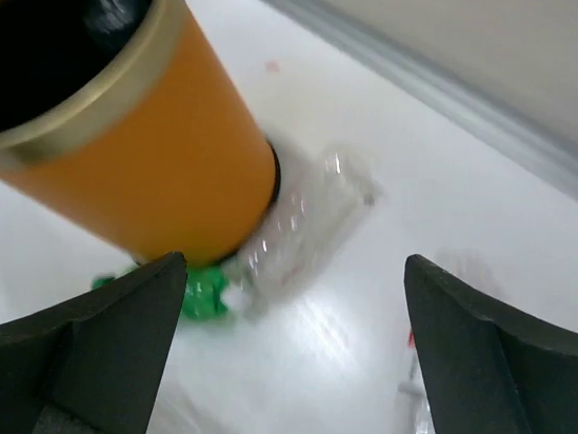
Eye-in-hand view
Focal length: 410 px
Please report the distance between the lens and the point at (220, 149).
(A) 388 mm (B) 243 mm (C) 152 mm
(A) 388 mm

How distant is the point at (131, 290) from the point at (410, 134)?
(A) 210 mm (B) 447 mm
(B) 447 mm

In this photo, does the point at (131, 290) lie less than 200 mm from the point the shot was taken from?
(A) Yes (B) No
(A) Yes

For this image, determine the depth of the point at (410, 134).
(A) 1735 mm (B) 265 mm (C) 496 mm (D) 928 mm
(C) 496 mm

Identify the one closer to the camera: the point at (218, 245) or the point at (507, 273).
(A) the point at (218, 245) (B) the point at (507, 273)
(B) the point at (507, 273)

Compare the depth of the point at (243, 356) and the point at (427, 64). Which is farther?
(A) the point at (243, 356) (B) the point at (427, 64)
(B) the point at (427, 64)

If you stretched a string from the point at (218, 245) straight to the point at (507, 273), how long would it be?
(A) 158 mm (B) 303 mm
(B) 303 mm

How far off is the point at (220, 149) from the point at (243, 356)?
(A) 217 mm (B) 402 mm
(A) 217 mm

